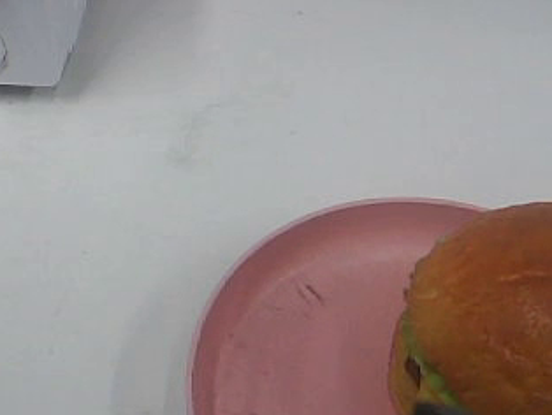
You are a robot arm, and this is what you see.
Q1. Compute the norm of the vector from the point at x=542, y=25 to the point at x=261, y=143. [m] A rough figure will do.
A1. 0.21m

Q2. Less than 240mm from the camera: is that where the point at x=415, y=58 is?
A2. no

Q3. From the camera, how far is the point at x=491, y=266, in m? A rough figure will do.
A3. 0.33m

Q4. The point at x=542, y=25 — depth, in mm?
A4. 597mm

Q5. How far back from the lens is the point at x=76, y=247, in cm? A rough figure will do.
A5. 45cm

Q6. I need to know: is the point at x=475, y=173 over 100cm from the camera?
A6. no

